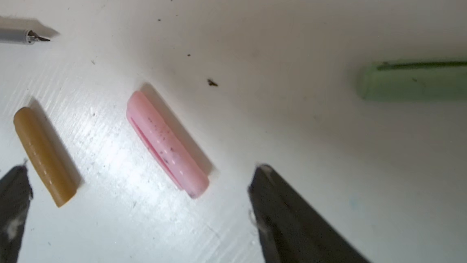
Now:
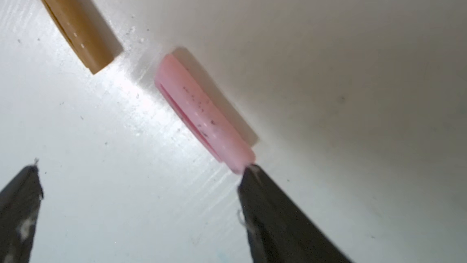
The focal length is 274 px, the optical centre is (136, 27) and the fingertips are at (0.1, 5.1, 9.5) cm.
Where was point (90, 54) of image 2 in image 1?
[56, 189]
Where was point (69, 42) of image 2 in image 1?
[40, 178]
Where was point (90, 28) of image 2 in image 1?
[58, 165]
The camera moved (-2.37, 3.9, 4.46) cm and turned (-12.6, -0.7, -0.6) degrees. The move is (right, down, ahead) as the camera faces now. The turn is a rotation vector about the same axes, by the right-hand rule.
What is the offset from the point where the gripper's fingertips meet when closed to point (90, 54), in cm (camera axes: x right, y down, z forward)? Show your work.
In image 1: (56, 189)
Lens distortion: small, but non-square pixels can throw off triangulation
Estimated depth: about 13.2 cm
Right of the camera = (x - centre x) * depth / focal length = (90 - 136) * 13.2 / 274 = -2.2 cm
Down from the camera = (y - centre y) * depth / focal length = (54 - 27) * 13.2 / 274 = 1.3 cm
Offset = (right, down, depth) - fingertips = (-2.2, 1.3, 13.2) - (0.1, 5.1, 9.5) = (-2.3, -3.8, 3.7) cm
Between the fingers? no
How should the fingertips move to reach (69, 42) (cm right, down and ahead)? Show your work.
In image 1: (40, 178)
Lens distortion: small, but non-square pixels can throw off triangulation
Estimated depth: about 13.9 cm
Right of the camera = (x - centre x) * depth / focal length = (69 - 136) * 13.9 / 274 = -3.4 cm
Down from the camera = (y - centre y) * depth / focal length = (42 - 27) * 13.9 / 274 = 0.8 cm
Offset = (right, down, depth) - fingertips = (-3.4, 0.8, 13.9) - (0.1, 5.1, 9.5) = (-3.5, -4.3, 4.4) cm
Between the fingers? no
